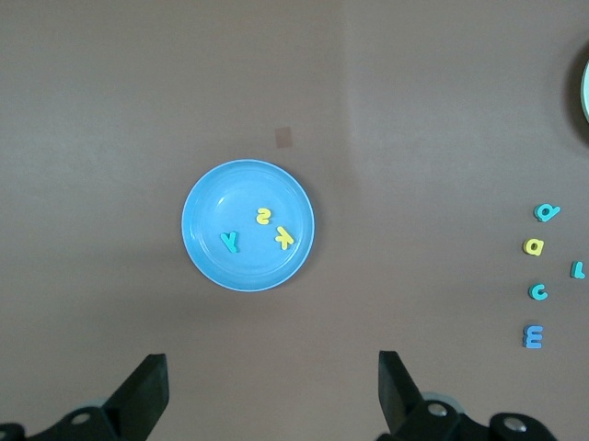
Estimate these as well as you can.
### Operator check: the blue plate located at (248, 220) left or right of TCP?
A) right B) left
B

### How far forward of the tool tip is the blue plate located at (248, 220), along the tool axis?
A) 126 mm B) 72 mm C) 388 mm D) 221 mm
C

